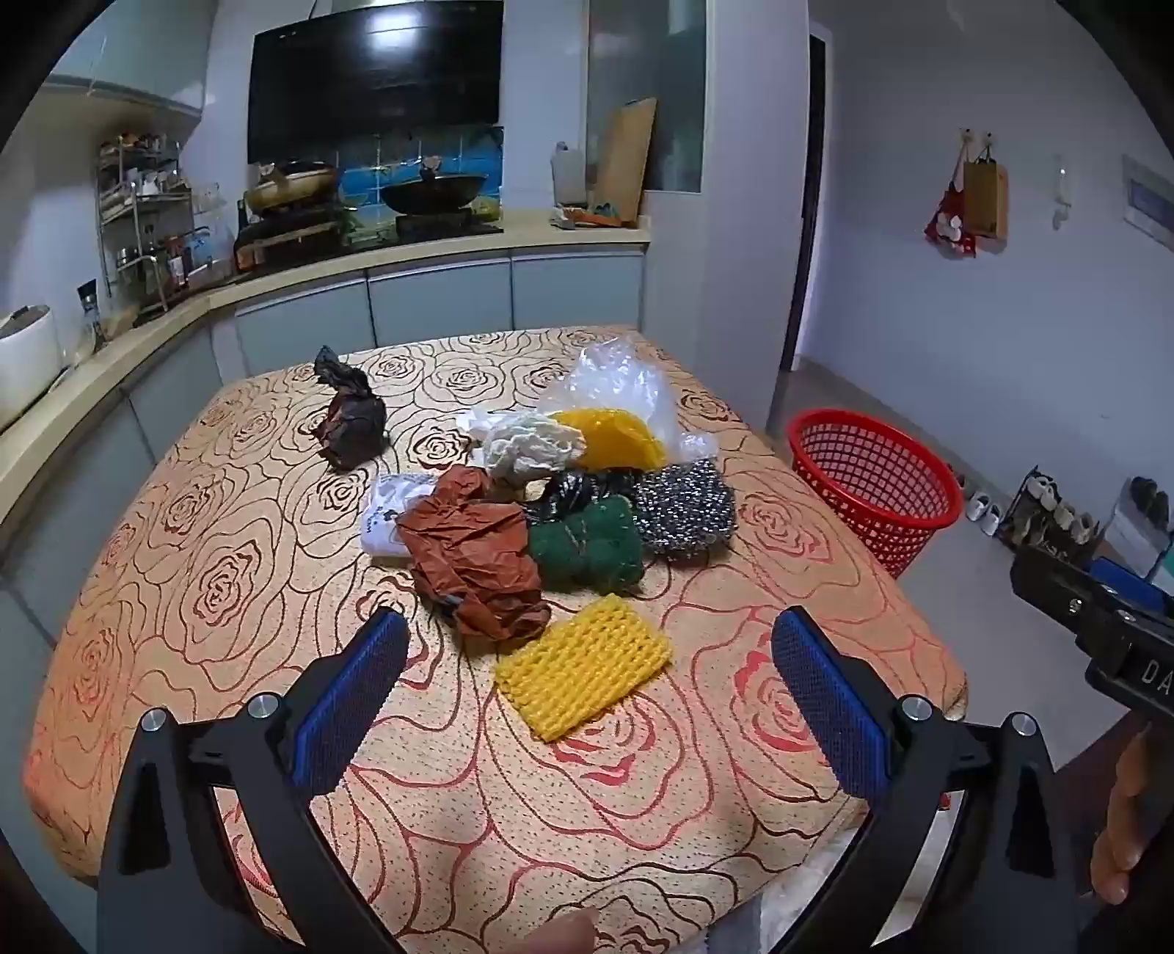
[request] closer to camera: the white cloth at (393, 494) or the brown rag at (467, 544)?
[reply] The brown rag is closest.
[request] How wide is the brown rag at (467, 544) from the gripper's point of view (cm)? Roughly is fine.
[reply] 6 cm or so.
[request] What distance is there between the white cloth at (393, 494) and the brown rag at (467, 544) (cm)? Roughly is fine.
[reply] Roughly 8 cm.
